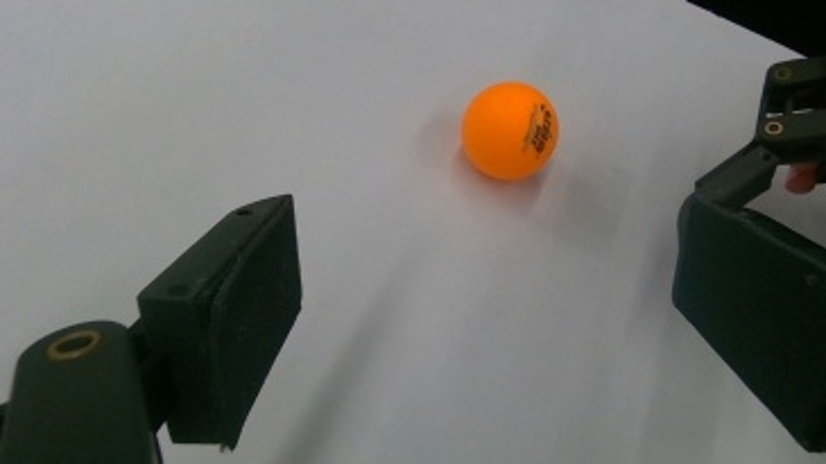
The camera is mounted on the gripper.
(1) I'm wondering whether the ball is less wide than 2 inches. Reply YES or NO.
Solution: YES
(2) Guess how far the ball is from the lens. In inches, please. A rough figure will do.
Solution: 7 inches
